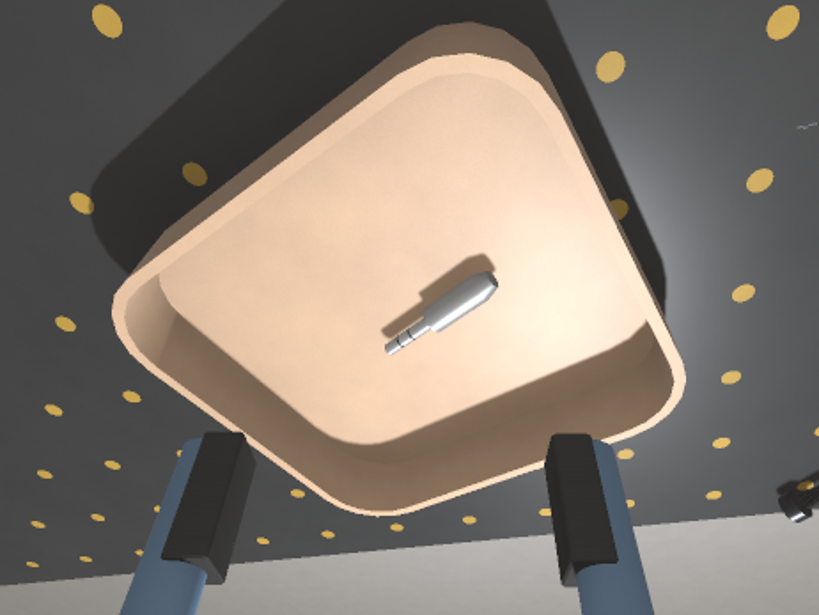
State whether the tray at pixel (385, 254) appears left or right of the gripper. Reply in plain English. That's left.
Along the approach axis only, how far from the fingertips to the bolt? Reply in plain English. Around 0.101 m to go.
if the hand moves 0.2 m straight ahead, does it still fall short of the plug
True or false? False
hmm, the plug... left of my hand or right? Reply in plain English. Pretty sure it's right.
